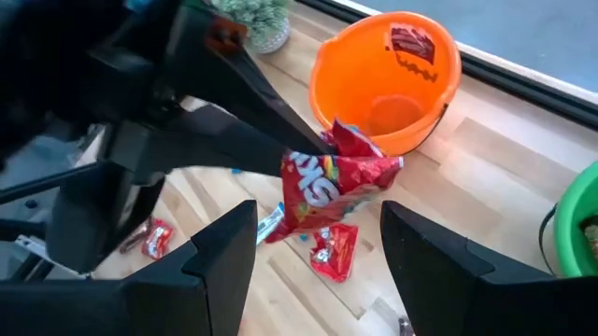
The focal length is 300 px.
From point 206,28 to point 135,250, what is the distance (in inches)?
24.43

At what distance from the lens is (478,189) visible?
38.3 centimetres

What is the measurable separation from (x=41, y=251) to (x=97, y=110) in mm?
716

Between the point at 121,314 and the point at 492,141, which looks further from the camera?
the point at 492,141

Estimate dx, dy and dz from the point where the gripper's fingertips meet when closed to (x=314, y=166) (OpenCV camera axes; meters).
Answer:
(-0.004, -0.018, 0.007)

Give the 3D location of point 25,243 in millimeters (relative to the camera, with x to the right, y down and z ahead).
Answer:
(-558, 158, 618)

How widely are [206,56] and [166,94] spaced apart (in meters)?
0.03

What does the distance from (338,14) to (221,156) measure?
20.22 inches

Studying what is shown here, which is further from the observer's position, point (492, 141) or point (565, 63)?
point (565, 63)

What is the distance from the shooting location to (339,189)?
10.9 cm

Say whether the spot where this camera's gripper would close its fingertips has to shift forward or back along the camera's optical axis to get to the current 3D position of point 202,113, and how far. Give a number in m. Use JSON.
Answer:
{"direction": "forward", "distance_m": 0.033}

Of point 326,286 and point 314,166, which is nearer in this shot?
point 314,166

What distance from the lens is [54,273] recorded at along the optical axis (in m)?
0.69

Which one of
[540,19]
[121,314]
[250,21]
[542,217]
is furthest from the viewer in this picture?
[540,19]

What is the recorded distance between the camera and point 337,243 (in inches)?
16.66

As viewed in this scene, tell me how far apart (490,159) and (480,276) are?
39.0 cm

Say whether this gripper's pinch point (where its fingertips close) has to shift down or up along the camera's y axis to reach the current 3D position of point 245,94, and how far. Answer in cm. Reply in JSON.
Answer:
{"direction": "up", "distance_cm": 4.7}

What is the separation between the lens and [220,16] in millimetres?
109

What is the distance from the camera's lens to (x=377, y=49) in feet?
1.32

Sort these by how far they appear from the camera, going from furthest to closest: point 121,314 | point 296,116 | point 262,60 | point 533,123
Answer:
point 262,60
point 533,123
point 296,116
point 121,314

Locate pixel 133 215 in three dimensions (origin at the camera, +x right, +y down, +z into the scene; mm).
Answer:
(-89, 26, 164)

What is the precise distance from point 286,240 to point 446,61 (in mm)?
326

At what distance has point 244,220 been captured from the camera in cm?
8.7

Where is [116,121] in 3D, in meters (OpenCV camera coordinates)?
(-0.070, -0.017, 0.117)

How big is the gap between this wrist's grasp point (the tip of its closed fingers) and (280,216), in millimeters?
372

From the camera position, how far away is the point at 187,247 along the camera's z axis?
2.74 inches

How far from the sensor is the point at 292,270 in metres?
0.46
